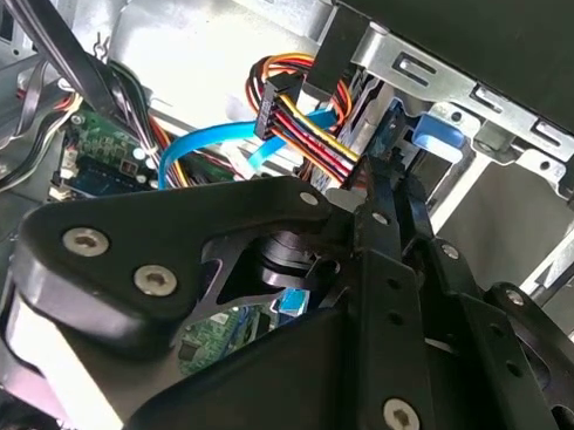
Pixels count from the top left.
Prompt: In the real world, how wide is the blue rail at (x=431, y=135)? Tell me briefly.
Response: 0.4 in, roughly.

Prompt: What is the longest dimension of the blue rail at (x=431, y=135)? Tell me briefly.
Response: Maybe 0.6 in.

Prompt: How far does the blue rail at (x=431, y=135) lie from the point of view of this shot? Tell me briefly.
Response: The camera is 5.8 in from the blue rail at (x=431, y=135).

